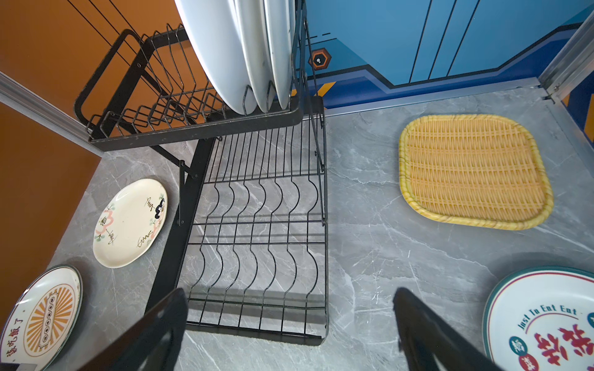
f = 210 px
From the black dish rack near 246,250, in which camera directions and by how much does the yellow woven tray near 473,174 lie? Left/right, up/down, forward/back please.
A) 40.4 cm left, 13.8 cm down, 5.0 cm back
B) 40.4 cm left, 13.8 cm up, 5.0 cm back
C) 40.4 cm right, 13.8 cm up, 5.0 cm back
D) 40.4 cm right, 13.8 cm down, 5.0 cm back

C) 40.4 cm right, 13.8 cm up, 5.0 cm back

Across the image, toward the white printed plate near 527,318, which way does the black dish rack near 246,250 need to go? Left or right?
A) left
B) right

B) right

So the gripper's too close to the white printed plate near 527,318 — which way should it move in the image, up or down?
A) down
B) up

B) up

